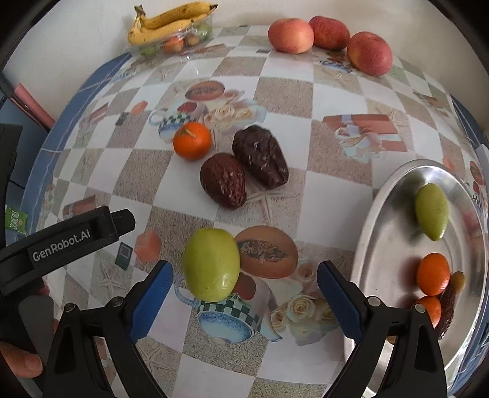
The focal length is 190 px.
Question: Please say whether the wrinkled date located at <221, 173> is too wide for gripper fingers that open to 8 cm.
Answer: nope

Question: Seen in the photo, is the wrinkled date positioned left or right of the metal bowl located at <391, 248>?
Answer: left

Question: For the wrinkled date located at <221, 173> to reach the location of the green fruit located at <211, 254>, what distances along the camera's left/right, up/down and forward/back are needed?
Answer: left 0.4 cm; down 5.4 cm; back 2.0 cm

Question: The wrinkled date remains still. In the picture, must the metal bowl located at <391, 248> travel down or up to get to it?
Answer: up

